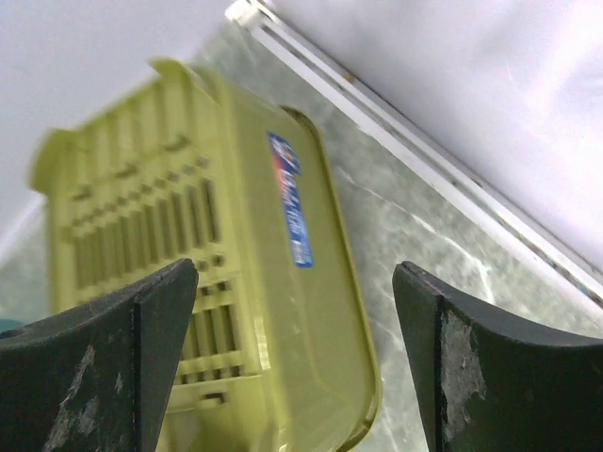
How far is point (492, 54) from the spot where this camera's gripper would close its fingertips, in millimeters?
240

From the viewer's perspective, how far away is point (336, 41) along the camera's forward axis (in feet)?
1.56

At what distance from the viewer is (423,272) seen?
0.13 m

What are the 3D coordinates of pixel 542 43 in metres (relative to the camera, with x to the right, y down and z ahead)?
(0.150, -0.116, 0.236)

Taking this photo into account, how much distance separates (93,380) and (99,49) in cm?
51.9

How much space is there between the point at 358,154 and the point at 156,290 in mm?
384

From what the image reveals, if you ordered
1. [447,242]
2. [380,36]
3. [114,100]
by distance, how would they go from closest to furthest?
[380,36] < [447,242] < [114,100]

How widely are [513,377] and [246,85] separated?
20.57 inches

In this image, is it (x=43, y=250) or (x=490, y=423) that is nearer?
(x=490, y=423)

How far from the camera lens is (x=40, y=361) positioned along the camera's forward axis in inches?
2.36

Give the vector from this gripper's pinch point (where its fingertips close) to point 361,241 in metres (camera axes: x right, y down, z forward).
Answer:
(0.066, 0.005, 0.291)

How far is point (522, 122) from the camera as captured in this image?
0.31 metres

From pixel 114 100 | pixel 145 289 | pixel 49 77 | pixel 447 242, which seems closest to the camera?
pixel 145 289

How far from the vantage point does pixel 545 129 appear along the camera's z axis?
0.30 metres

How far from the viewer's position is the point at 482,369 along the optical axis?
79 millimetres

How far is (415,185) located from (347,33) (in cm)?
19.8

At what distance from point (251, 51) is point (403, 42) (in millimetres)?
255

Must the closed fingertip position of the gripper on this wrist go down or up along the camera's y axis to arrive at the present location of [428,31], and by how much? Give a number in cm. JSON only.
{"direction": "up", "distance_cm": 18.2}

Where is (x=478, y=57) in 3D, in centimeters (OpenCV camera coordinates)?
(13.5, -13.2, 29.3)

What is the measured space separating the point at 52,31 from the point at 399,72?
0.40 metres

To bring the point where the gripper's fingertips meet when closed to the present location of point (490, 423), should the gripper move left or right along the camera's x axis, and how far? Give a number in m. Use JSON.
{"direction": "right", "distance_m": 0.041}

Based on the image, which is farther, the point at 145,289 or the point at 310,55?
the point at 310,55

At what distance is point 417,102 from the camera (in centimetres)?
42.8

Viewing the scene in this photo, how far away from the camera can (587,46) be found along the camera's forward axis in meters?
0.21

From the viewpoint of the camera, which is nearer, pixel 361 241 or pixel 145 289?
pixel 145 289

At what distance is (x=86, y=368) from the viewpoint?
7.3cm

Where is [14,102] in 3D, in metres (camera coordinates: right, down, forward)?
(-0.358, -0.148, 0.446)
